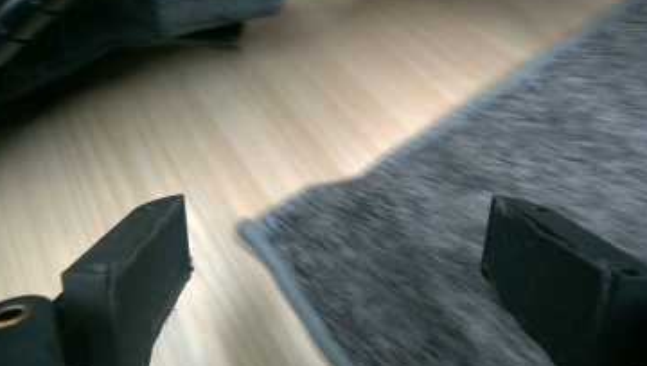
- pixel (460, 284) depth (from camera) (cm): 13
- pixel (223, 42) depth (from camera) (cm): 18
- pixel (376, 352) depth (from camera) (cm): 12
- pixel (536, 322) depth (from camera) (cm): 8
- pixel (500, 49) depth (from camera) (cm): 17
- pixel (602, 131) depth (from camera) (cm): 15
